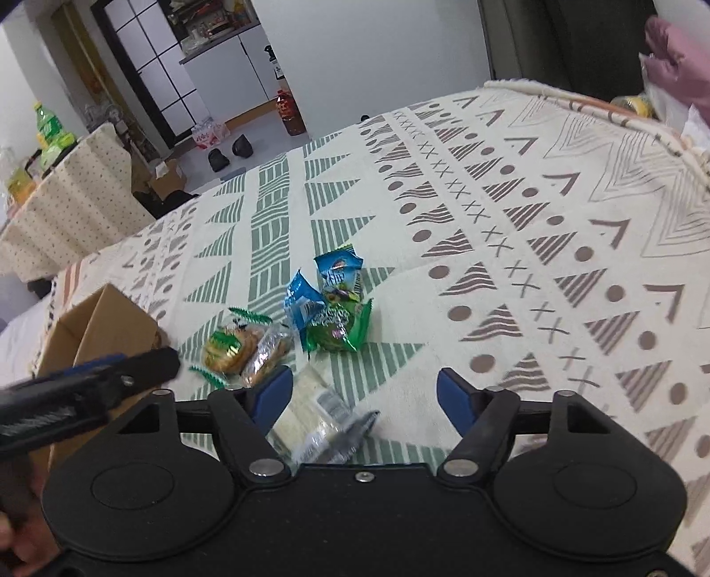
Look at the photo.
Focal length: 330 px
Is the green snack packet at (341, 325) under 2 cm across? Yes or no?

No.

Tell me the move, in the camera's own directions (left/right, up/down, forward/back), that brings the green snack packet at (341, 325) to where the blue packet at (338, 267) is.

Left: 0.5 cm, up: 4.5 cm, forward: 4.4 cm.

